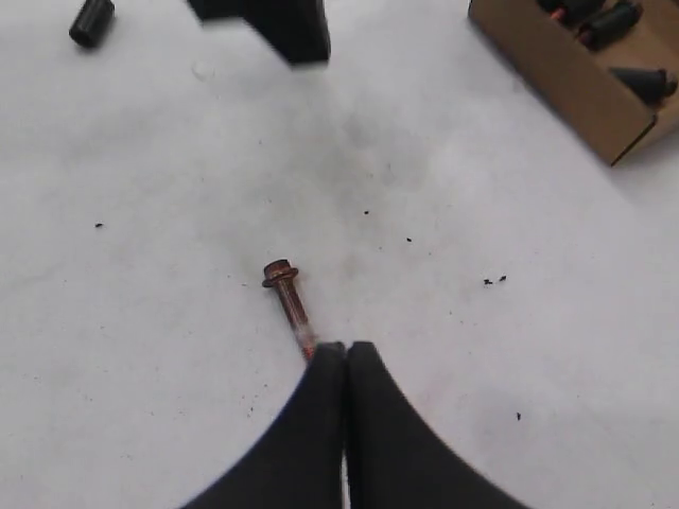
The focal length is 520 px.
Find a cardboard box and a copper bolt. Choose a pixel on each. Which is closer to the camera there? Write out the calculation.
Cardboard box: at (569, 74), depth ~ 31.8 cm
Copper bolt: at (279, 275), depth ~ 26.9 cm
Compare the depths: 26.9 < 31.8
Closer to the camera: copper bolt
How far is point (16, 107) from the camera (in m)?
0.32
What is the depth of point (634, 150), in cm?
32.0
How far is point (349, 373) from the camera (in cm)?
9.6
